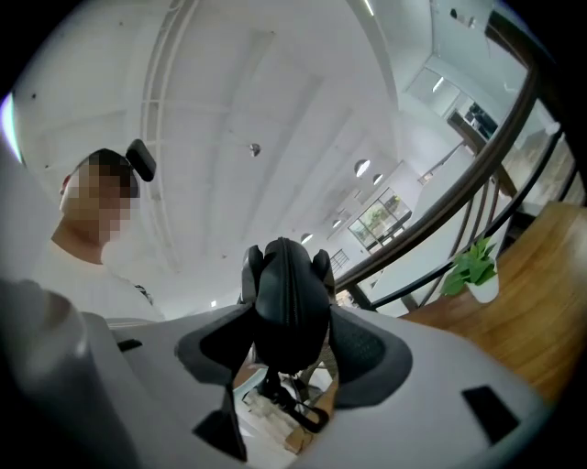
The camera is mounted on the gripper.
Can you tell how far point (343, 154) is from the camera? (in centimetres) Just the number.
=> 392
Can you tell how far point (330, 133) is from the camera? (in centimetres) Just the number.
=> 314
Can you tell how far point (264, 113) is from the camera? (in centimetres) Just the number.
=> 193
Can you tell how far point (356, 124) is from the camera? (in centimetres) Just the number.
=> 311
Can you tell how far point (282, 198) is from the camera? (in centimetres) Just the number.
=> 422
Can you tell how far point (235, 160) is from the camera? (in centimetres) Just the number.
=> 240
